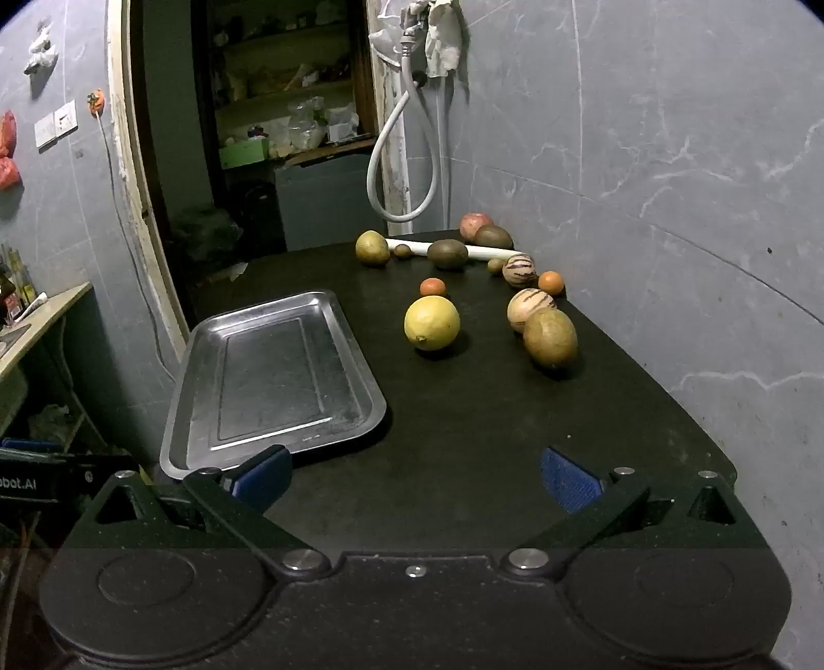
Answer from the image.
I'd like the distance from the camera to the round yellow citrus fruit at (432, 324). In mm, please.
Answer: Depth: 380 mm.
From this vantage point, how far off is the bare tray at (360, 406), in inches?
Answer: Roughly 13.4 in.
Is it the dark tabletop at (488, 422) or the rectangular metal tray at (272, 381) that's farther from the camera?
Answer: Probably the rectangular metal tray.
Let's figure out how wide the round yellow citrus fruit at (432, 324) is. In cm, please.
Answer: 5.8 cm, roughly.
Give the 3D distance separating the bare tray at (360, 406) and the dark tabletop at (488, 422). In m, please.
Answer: roughly 0.113 m
